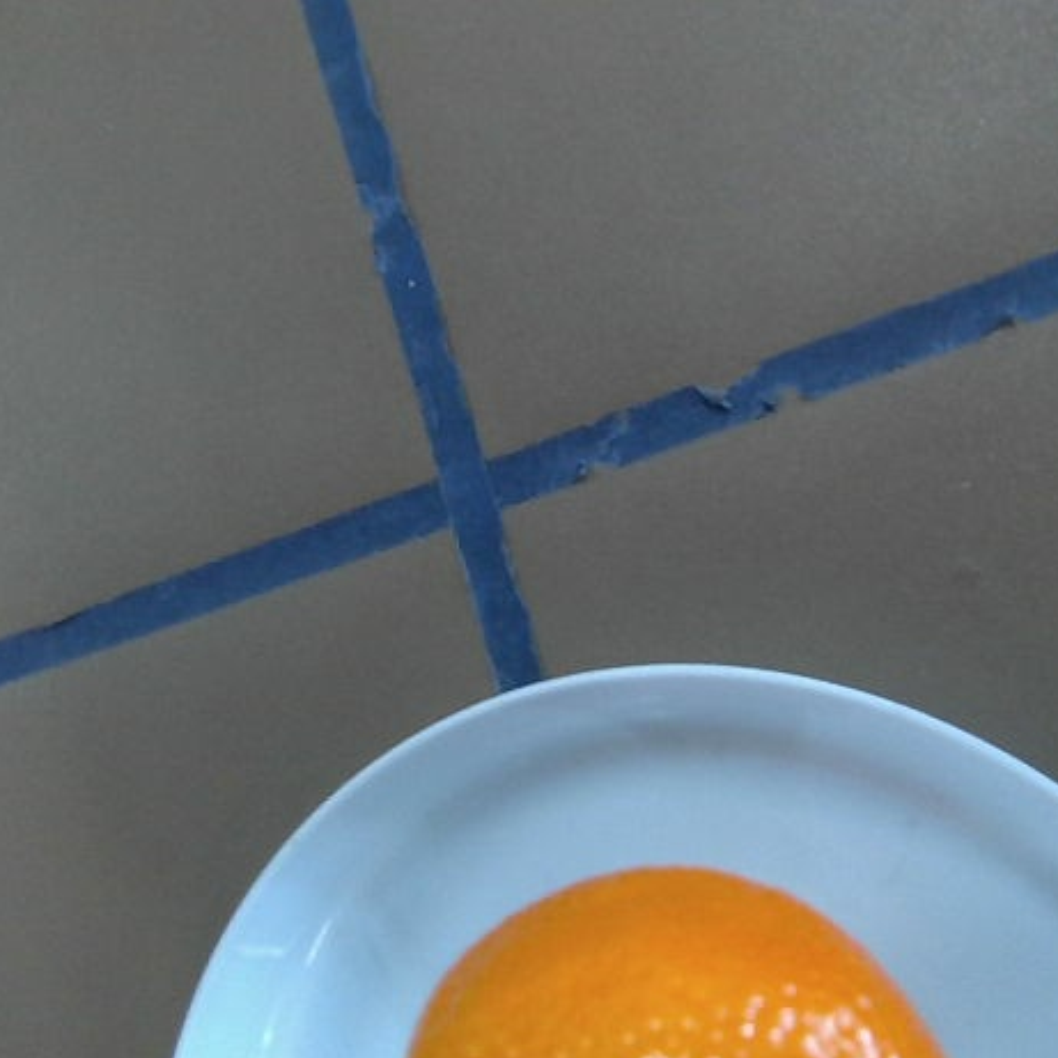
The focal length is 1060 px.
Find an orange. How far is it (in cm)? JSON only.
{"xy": [675, 983], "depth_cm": 12.8}
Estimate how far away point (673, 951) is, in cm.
13.2
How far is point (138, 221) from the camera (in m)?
0.230
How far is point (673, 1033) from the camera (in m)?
0.124
